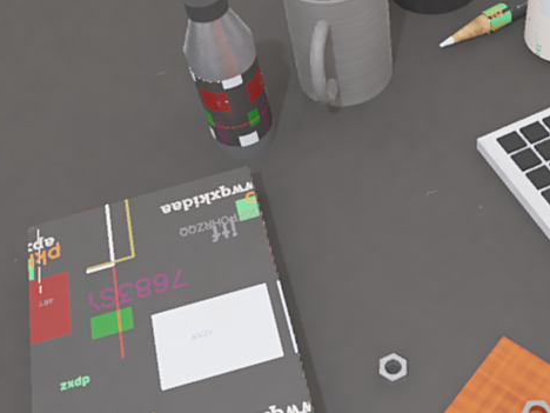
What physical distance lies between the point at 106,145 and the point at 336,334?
27.0 centimetres

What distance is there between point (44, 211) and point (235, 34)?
21.5 centimetres

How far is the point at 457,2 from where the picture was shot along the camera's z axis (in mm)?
670

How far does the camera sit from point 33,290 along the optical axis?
0.530m

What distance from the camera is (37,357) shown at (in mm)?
497

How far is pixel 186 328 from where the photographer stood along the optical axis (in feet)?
1.608

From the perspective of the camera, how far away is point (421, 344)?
48.7 cm

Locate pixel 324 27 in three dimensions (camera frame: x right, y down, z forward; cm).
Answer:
(3.6, -12.8, 55.4)

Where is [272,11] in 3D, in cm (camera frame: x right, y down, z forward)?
(-0.3, -18.2, 71.8)

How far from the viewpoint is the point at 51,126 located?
0.673m

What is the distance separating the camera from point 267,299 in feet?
1.618

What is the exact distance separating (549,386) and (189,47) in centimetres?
32.4

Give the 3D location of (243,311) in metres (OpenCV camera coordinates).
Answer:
(-0.020, 0.067, 0.491)

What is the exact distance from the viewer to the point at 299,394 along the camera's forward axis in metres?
0.449

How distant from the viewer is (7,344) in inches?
21.35
